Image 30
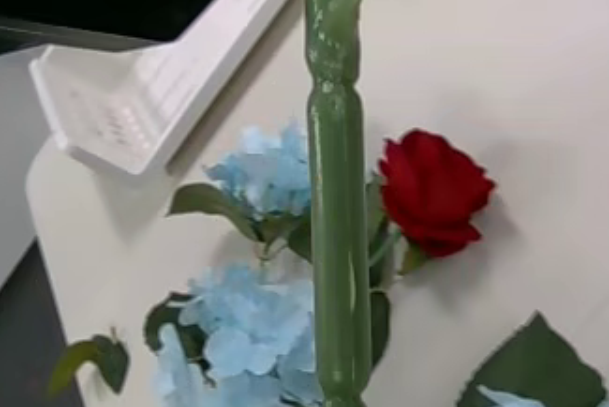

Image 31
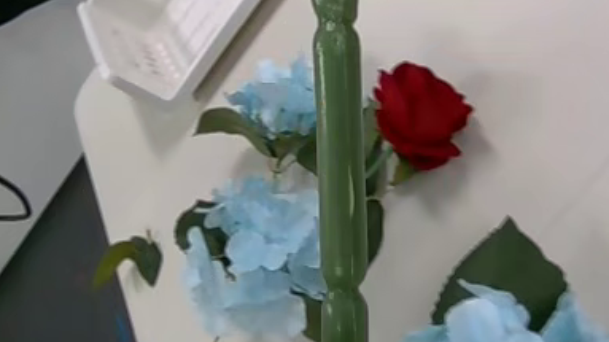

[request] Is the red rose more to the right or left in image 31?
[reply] Right
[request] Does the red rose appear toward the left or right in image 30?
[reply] Right
